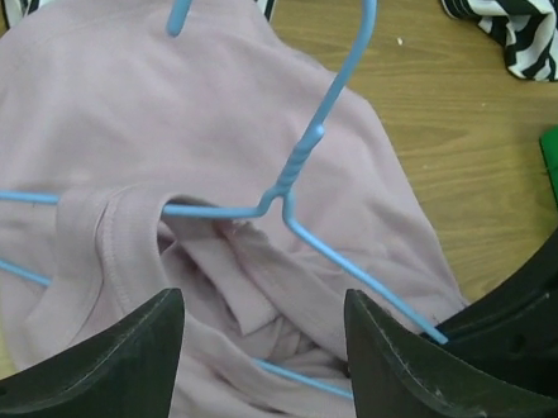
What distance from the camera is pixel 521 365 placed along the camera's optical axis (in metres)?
0.192

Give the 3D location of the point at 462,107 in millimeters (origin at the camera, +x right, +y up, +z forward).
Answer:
(162, 89, 439)

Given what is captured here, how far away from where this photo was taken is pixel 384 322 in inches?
4.35

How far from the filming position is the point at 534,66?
461 millimetres

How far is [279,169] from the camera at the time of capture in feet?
1.132

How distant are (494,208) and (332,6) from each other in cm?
21.7

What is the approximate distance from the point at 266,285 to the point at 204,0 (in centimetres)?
18.7

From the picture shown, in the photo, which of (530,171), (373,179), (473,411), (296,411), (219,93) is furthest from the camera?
(530,171)

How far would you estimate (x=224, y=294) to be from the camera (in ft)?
0.942

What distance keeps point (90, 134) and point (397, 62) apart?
262 millimetres

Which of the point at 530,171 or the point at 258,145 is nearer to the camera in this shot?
the point at 258,145

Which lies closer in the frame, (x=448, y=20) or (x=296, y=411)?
(x=296, y=411)

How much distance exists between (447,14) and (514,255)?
0.227 meters

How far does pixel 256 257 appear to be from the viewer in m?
0.284

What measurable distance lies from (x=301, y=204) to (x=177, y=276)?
0.099 m

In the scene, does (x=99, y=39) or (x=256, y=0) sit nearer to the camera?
(x=99, y=39)

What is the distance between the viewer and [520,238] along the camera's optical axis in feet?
1.390

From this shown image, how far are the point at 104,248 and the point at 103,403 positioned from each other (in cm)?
14.3

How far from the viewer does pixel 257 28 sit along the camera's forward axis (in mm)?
339

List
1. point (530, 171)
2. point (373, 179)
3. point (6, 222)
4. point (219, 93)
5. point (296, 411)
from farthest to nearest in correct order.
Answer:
point (530, 171), point (373, 179), point (219, 93), point (296, 411), point (6, 222)

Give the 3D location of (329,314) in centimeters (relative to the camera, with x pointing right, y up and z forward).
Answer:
(3.1, -6.4, 29.5)

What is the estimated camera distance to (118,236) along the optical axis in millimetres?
216

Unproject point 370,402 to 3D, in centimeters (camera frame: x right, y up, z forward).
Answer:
(1.9, -4.1, 10.3)
